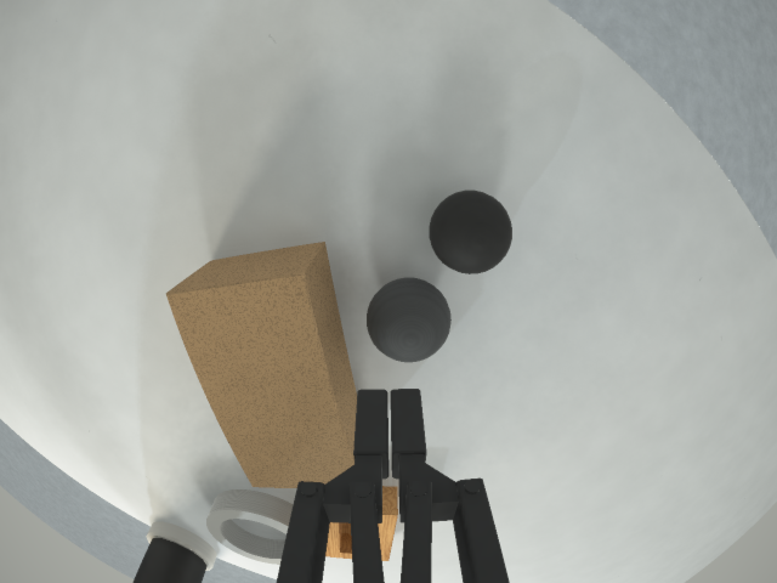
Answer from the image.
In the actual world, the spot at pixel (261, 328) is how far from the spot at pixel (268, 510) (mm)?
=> 203 millimetres
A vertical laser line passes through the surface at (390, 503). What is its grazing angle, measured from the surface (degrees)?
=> 0°
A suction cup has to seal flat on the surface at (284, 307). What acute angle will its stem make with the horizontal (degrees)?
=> 90°
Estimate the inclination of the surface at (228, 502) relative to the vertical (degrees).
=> 0°
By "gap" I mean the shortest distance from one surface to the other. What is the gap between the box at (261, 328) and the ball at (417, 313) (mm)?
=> 17 millimetres
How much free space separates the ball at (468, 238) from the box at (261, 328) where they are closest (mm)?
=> 53 millimetres
